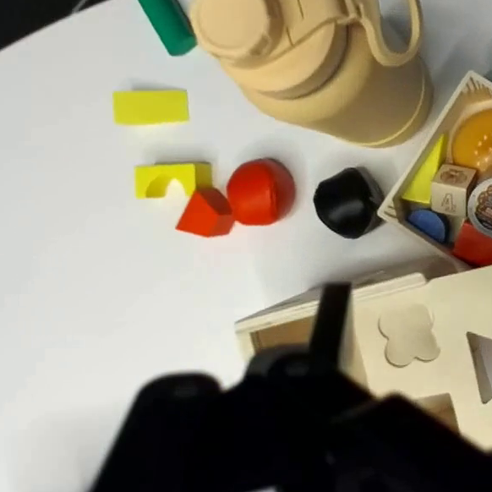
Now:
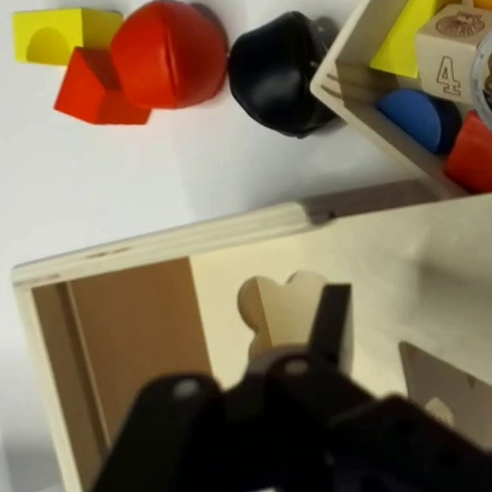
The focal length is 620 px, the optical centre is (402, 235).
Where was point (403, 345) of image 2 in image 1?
[468, 333]
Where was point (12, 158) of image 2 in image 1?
[108, 263]
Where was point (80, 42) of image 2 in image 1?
[194, 185]
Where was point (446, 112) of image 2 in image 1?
[446, 220]
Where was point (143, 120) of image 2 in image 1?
[228, 232]
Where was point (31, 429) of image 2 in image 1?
hidden
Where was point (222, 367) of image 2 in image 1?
[371, 359]
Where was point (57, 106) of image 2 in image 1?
[178, 227]
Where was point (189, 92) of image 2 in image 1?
[278, 214]
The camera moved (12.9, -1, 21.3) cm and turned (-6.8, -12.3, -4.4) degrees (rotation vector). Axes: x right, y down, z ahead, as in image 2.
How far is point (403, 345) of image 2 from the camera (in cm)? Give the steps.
In image 1: (468, 333)
Lens distortion: small
With the camera's turn undone = (468, 333) rotated by (6.8, 12.3, 4.4) degrees = (601, 271)
Shift in x = 601 − 403 = 198 px
Pixels from centre = 601 − 402 = 199 px
Depth = (focal length × move right − pixels from centre × move ahead) ÷ shift = (620 × 12.9 − 199 × 21.3) ÷ 198 = (7998 − 4238.7) ÷ 198 = 3759.3 ÷ 198 = 19.0 cm
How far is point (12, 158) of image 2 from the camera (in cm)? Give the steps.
In image 1: (108, 263)
Lens distortion: small
With the camera's turn undone = (108, 263) rotated by (6.8, 12.3, 4.4) degrees = (259, 174)
Shift in x = 259 − 12 = 247 px
Pixels from centre = 259 − 402 = -143 px
Depth = (focal length × move right − pixels from centre × move ahead) ÷ shift = (620 × 12.9 − (-143) × 21.3) ÷ 247 = (7998 − (-3045.9)) ÷ 247 = 11043.9 ÷ 247 = 44.7 cm
